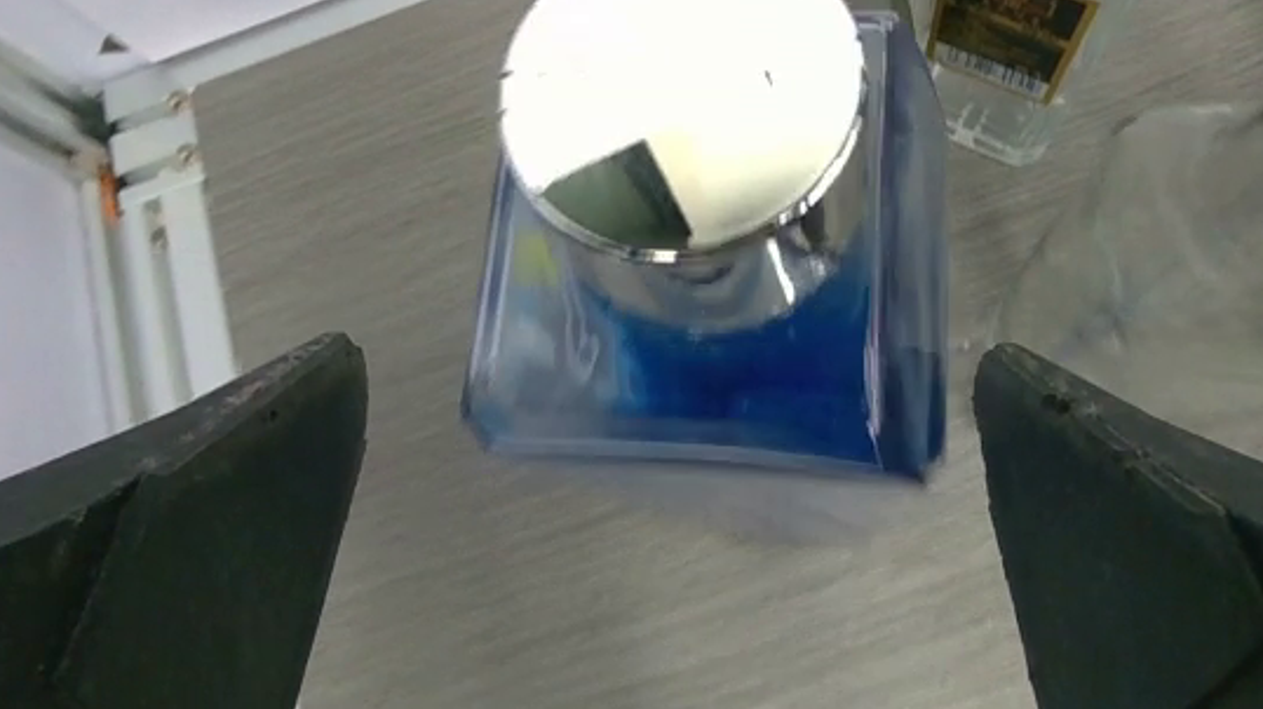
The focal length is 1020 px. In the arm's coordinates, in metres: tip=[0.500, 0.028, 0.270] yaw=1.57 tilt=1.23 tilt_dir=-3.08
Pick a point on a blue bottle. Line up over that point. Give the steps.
Blue bottle: at (719, 372)
Spot straight below the gripper: (665, 358)
Gap right in the image ~ 0.008 m
Gap up in the image ~ -0.003 m
Image right, in the arm's axes = (cos(yaw), sin(yaw)) = (cos(1.57), sin(1.57)) = (0.001, 1.000)
Image up, in the arm's axes = (-sin(yaw), cos(yaw)) = (-1.000, 0.001)
Move = gap right * image right + gap up * image up = 0.008 * (0.001, 1.000) + (-0.003) * (-1.000, 0.001) = (0.003, 0.008) m
Target = tip + move = (0.500, 0.028) + (0.003, 0.008) = (0.503, 0.036) m
Distance to move = sqrt(0.003**2 + 0.008**2) = 0.009 m
Lined up already (within 0.02 m)? 0.009 < 0.02, so yes
